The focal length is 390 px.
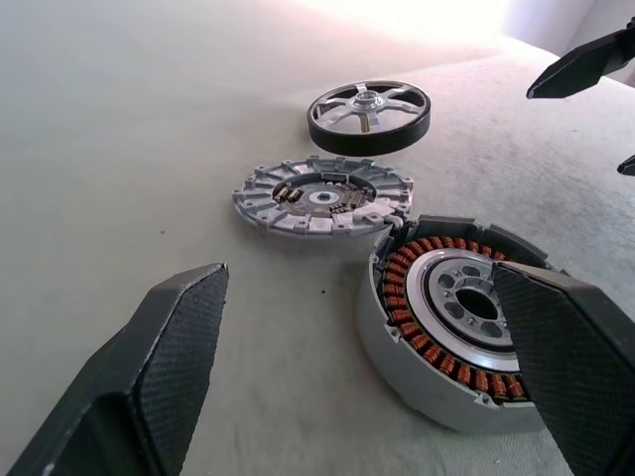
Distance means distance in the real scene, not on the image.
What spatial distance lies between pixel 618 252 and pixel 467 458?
131 millimetres

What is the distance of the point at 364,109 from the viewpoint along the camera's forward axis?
8.36 inches

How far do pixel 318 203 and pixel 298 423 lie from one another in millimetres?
95

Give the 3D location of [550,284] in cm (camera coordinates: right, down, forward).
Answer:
(4.5, 0.8, 7.5)

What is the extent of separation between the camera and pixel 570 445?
0.219ft

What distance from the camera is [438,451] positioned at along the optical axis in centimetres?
10.5

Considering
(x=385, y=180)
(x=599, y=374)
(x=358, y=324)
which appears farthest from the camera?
(x=385, y=180)

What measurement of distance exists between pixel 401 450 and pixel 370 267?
57mm

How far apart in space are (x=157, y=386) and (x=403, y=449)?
73 mm

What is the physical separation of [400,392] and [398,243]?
2.22 inches

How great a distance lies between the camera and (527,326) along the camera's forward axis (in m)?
0.082

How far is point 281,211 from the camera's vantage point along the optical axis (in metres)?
0.163

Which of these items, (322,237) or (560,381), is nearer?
(560,381)

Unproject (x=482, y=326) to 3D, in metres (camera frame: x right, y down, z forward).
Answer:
(0.051, 0.026, 0.119)

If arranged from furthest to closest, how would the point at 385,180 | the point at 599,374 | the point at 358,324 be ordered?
the point at 385,180 > the point at 358,324 > the point at 599,374

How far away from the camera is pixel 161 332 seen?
0.062 metres

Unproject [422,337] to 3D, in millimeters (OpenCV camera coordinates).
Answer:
(32, 29, 117)

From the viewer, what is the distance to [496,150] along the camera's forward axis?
23.2cm

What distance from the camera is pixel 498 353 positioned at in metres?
0.113

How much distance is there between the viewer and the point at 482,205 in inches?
7.52

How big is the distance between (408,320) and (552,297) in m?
0.055

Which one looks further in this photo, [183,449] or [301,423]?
[301,423]
